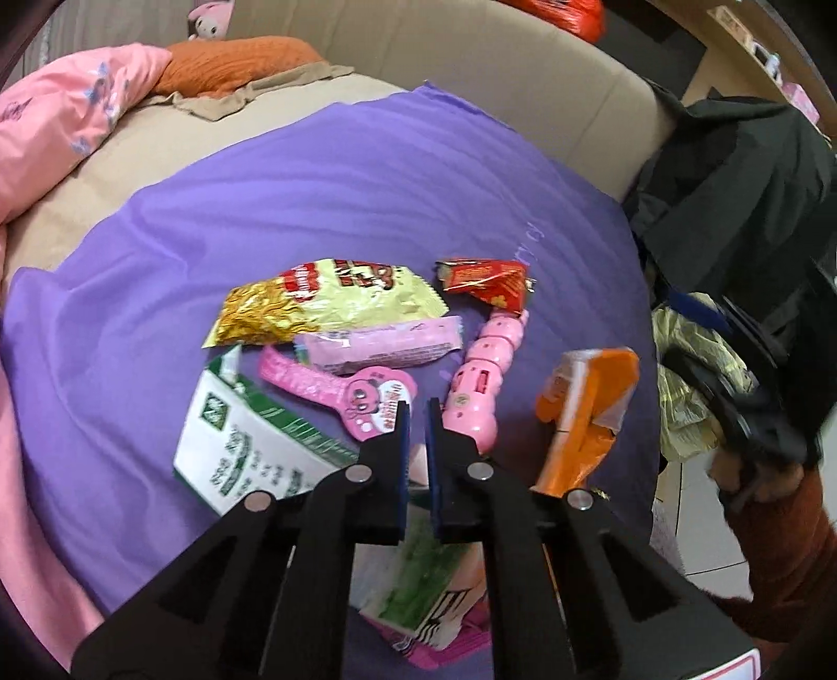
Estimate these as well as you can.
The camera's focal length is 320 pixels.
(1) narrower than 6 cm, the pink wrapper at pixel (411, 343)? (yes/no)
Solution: Yes.
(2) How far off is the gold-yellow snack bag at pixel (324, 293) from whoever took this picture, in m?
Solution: Around 0.19 m.
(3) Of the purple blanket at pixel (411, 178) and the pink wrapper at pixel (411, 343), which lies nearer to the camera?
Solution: The pink wrapper.
